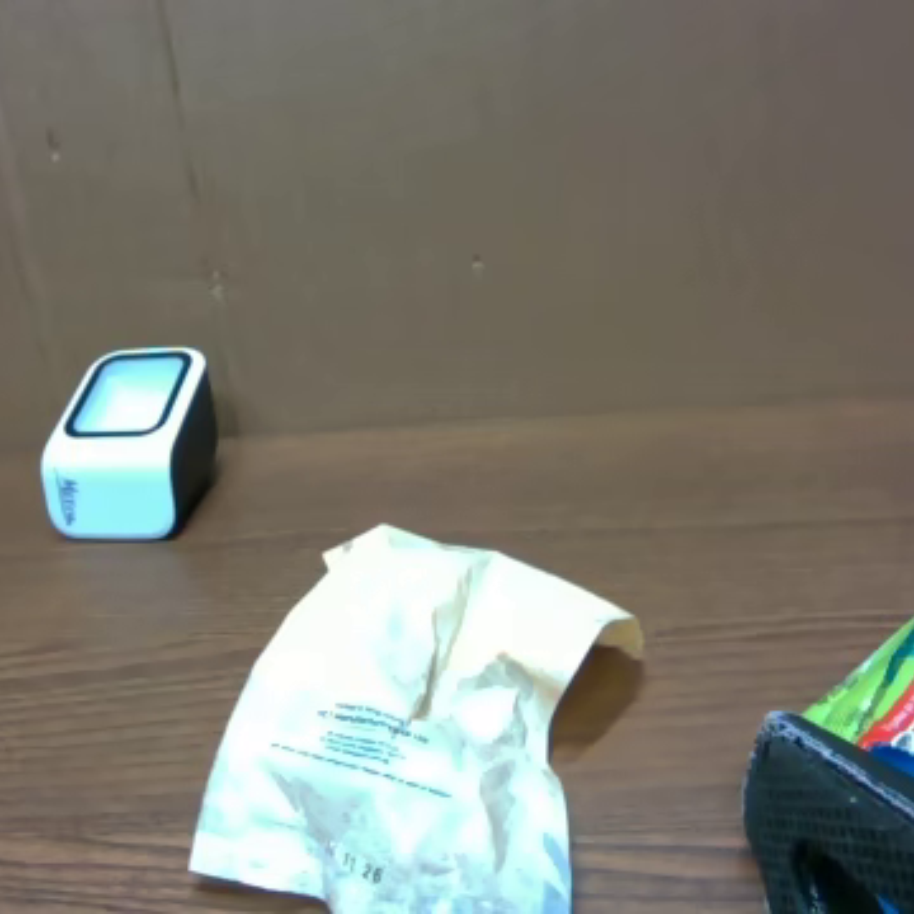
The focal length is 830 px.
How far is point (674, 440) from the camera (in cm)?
55.4
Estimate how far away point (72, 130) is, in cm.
57.7
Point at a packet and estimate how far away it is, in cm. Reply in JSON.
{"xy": [412, 719], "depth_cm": 29.1}
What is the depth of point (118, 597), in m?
0.467
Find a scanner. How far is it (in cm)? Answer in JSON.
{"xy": [128, 445], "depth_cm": 50.7}
